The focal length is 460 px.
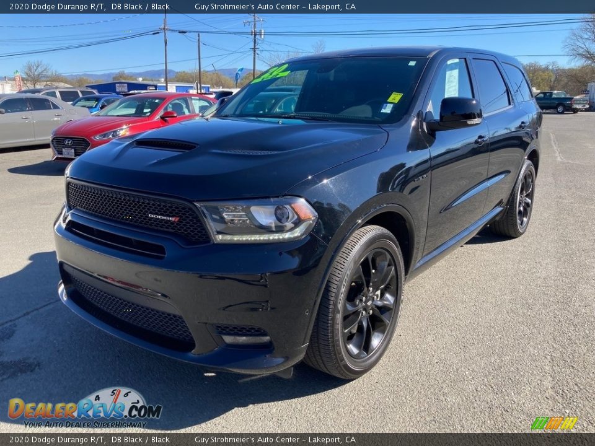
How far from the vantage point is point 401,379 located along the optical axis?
2.64 m

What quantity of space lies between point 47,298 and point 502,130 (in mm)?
4072

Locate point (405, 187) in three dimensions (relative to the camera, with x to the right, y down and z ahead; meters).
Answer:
(0.63, -0.21, 2.69)

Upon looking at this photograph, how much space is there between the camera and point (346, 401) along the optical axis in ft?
8.04

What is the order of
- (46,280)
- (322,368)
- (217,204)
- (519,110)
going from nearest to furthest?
(217,204) → (322,368) → (46,280) → (519,110)

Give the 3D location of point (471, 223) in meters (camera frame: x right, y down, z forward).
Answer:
(1.47, 0.01, 3.88)

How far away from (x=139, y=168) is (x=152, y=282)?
1.93ft

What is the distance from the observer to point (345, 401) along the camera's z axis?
2.45m

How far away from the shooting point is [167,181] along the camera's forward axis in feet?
7.06

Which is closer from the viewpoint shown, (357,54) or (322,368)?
(322,368)

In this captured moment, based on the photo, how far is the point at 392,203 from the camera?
8.48 ft

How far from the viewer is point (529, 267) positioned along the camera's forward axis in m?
4.34

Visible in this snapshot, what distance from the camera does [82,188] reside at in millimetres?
2537

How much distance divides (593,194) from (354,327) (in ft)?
22.7

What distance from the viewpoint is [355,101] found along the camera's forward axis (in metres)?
3.27

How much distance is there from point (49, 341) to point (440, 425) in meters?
2.43

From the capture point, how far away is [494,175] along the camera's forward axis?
4.07m

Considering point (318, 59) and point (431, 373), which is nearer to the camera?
point (431, 373)

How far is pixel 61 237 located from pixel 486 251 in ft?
13.0

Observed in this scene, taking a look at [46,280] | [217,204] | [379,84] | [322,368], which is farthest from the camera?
[46,280]

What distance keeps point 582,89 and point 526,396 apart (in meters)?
77.5

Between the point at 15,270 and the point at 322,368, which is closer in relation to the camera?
the point at 322,368

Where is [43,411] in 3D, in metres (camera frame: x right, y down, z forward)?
(-1.30, 0.97, 2.36)
